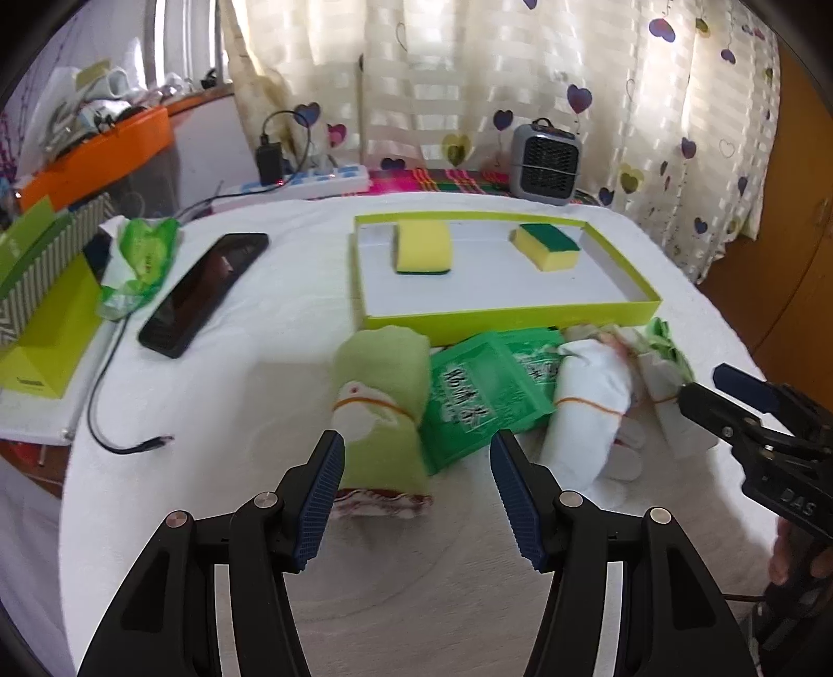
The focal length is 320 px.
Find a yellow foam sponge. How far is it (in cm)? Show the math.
Location: (423, 248)
Edge pixels: (397, 246), (452, 247)
Apparent span = √((452 - 397)² + (247 - 246)²) = 55 px
Physical span ≈ 4.7 cm
Depth = focal length × physical span / apparent span = 320 × 4.7 / 55 = 27.3 cm
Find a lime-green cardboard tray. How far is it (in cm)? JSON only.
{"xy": [443, 327], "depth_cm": 21.0}
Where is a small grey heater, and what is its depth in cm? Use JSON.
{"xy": [545, 153], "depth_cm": 40.0}
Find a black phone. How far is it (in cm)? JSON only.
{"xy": [186, 309], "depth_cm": 23.4}
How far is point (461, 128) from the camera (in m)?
0.474
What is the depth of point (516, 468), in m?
0.090
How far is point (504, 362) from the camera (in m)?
0.194
